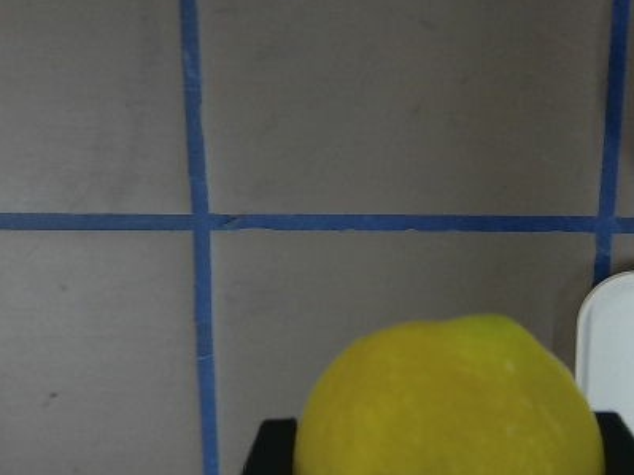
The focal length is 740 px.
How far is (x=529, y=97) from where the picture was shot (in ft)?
1.340

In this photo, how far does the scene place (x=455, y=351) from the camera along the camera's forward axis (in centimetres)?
13.9

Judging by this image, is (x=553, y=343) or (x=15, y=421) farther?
(x=15, y=421)

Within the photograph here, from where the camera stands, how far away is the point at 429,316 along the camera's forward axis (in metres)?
0.449

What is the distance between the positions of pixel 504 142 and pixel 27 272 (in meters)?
0.289

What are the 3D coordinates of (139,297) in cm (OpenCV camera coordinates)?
(-10.5, 3.5, 45.5)

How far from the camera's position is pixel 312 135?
421mm

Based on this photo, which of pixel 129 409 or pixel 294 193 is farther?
pixel 129 409

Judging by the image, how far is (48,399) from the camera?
0.476 m

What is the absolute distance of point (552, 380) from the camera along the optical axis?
13.7 cm

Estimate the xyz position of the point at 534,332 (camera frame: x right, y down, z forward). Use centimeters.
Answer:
(13.3, 5.9, 44.9)

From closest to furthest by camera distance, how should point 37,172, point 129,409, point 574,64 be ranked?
point 574,64, point 37,172, point 129,409

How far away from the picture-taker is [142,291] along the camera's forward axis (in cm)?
45.3

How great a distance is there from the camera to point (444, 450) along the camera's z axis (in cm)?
12.7

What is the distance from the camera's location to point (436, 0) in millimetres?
396

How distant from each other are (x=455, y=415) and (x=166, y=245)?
0.336 meters

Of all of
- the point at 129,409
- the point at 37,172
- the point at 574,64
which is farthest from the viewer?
the point at 129,409

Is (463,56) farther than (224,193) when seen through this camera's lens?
No

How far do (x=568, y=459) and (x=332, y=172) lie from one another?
0.311 metres

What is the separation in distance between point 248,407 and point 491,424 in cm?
35.9

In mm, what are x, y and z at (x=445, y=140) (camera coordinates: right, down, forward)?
(74, -56, 418)

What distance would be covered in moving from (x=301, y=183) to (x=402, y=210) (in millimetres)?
61

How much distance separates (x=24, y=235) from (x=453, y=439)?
0.375 metres
